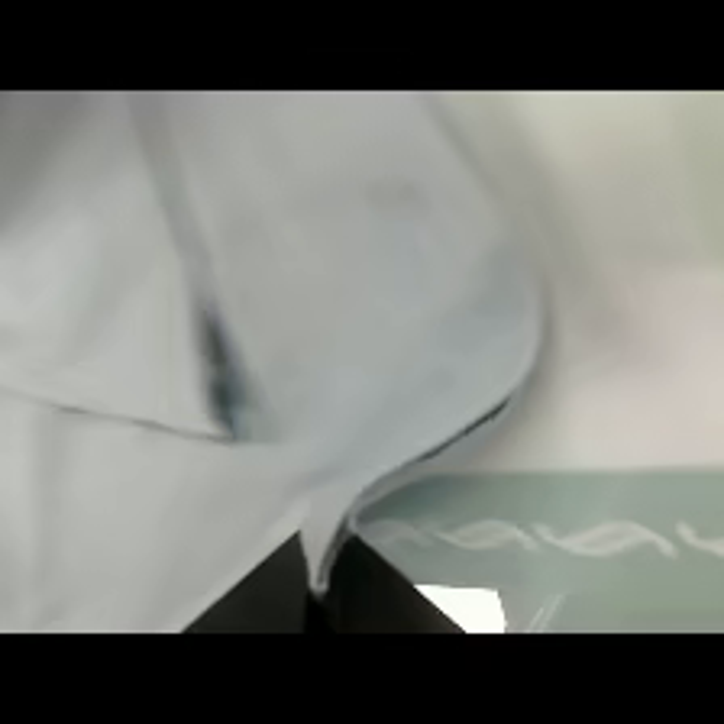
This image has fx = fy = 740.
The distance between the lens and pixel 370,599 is 15 centimetres.
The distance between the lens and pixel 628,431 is 18 centimetres.
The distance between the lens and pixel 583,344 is 18 centimetres.
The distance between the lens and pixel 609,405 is 18 centimetres.
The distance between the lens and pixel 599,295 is 17 centimetres.
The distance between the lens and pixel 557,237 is 17 centimetres.
